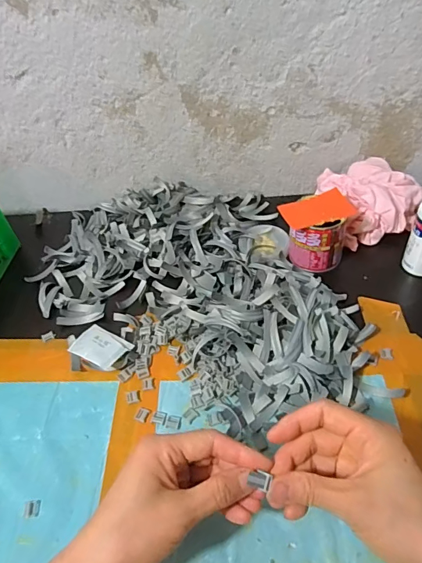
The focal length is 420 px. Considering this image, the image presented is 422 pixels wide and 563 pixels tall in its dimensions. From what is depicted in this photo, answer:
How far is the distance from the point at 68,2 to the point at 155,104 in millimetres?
143

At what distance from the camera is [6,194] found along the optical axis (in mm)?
650

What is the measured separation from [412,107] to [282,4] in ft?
0.70

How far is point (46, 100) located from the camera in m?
0.55

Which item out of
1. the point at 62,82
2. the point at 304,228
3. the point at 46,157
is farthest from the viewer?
the point at 46,157

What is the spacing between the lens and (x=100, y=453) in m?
0.39

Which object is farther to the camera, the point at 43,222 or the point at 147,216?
the point at 43,222

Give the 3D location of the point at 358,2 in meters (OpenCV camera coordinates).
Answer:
(0.163, -0.308, 0.467)

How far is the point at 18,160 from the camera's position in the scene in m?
0.61

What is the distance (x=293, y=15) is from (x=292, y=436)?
0.45 metres

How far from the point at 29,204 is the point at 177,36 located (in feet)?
1.13

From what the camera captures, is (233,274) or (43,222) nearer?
(233,274)

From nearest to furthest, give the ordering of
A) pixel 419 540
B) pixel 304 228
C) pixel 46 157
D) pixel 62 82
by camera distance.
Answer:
pixel 419 540 → pixel 304 228 → pixel 62 82 → pixel 46 157

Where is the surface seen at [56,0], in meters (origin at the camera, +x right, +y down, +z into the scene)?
(-0.171, -0.311, 0.468)

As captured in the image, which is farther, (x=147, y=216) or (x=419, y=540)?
(x=147, y=216)

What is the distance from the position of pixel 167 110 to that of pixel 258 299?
283mm

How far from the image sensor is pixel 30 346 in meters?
0.48

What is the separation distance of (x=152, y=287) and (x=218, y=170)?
212 millimetres

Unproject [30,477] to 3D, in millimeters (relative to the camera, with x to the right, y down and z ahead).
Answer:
(-161, 175, 378)

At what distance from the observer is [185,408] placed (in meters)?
0.41

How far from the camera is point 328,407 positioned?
29.8 centimetres

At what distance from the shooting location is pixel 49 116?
22.20 inches

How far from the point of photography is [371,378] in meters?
0.42
